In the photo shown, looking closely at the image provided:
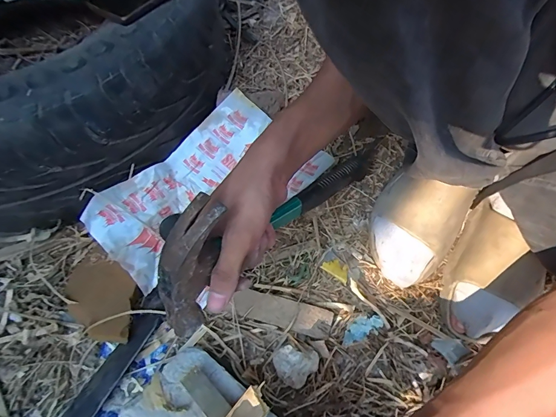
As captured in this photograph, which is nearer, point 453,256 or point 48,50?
point 453,256

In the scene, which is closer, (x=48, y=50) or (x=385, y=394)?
(x=385, y=394)

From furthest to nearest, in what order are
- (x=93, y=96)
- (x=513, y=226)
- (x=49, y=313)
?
(x=49, y=313), (x=93, y=96), (x=513, y=226)

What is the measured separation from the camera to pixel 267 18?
2.344 ft

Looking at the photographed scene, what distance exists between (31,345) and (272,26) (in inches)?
25.95

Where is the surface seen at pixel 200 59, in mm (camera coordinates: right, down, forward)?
(-109, -214, 506)

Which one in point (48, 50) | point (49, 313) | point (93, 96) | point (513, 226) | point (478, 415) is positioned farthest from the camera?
point (48, 50)

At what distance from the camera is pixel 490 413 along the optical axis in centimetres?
21.0

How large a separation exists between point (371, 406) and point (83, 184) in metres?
0.442

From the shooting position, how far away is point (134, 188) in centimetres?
48.8

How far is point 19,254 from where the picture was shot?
52.0 centimetres

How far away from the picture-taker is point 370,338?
0.406 metres

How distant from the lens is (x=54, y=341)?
1.482 feet

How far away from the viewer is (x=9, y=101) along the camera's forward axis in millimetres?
388

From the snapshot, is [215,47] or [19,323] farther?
[215,47]

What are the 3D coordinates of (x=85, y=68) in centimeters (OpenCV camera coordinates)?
(-21.1, -15.5, 40.4)

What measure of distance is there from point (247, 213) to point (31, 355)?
36.3cm

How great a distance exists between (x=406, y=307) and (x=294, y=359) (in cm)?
15.6

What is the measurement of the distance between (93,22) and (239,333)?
77.3 centimetres

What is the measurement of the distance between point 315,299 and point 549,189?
0.292m

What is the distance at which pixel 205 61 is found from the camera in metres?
0.519

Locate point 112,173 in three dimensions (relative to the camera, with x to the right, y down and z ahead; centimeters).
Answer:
(-21.9, -4.7, 48.4)

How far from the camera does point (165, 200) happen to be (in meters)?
0.503
